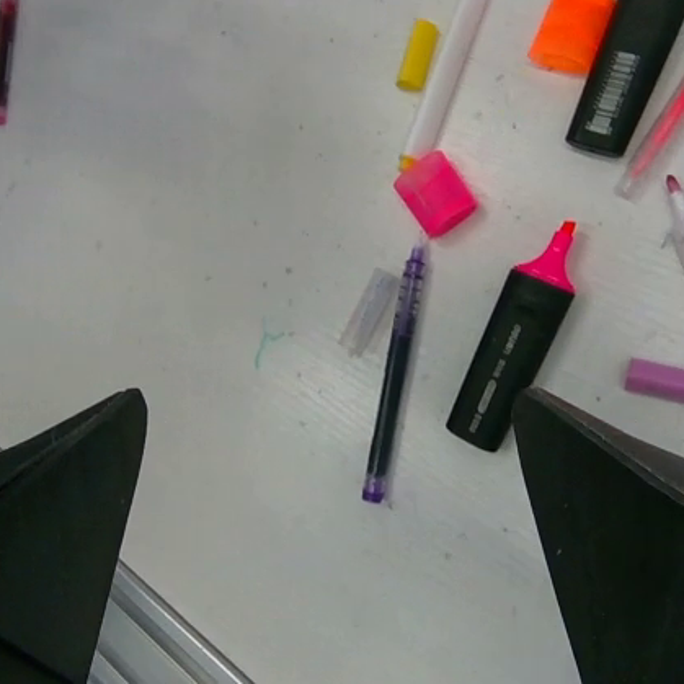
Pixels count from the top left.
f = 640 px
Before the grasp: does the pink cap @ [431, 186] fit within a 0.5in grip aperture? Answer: no
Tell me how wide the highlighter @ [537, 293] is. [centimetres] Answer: 2.6cm
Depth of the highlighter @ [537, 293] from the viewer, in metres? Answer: 0.253m
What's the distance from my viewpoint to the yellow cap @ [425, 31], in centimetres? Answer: 29.7cm
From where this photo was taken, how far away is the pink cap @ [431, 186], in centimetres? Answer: 28.0cm
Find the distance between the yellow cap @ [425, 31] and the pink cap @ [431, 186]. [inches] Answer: 3.0in
